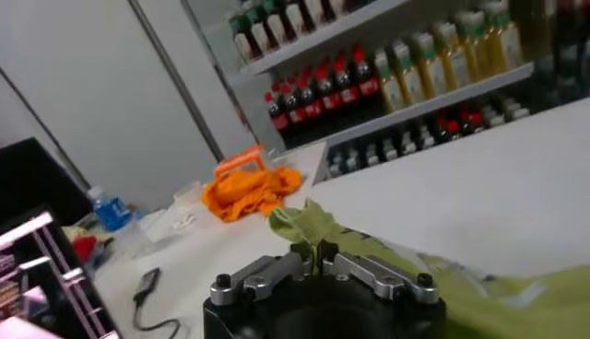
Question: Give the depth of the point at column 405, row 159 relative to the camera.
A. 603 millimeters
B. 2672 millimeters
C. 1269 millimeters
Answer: A

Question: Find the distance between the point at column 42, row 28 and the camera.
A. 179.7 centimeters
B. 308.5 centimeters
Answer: A

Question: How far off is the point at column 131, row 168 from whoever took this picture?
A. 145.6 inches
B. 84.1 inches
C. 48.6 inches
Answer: B

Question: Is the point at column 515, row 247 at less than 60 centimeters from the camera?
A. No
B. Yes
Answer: B

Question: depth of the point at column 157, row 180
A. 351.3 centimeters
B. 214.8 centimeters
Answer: B

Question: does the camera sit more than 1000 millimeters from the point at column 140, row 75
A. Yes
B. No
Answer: A

